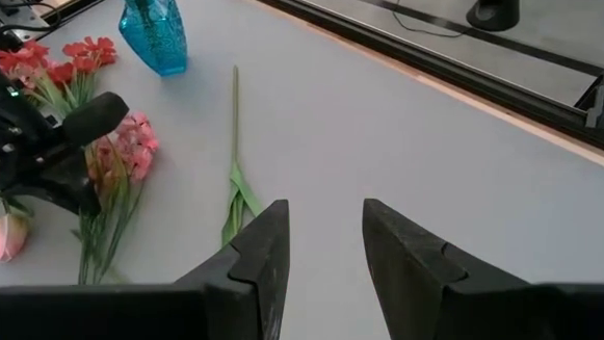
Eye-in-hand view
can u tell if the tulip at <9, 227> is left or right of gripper Left
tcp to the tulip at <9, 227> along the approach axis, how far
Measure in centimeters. Approximately 20.7 centimeters
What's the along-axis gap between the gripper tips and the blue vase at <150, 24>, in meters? Approximately 0.375 meters
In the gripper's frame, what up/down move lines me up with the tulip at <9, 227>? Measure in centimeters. Down: 13.6 centimeters
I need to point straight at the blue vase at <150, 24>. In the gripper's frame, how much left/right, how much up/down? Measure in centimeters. Left: 20.1 centimeters; up: 6.6 centimeters
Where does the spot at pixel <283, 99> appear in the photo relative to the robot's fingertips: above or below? Above
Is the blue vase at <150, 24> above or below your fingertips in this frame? Above
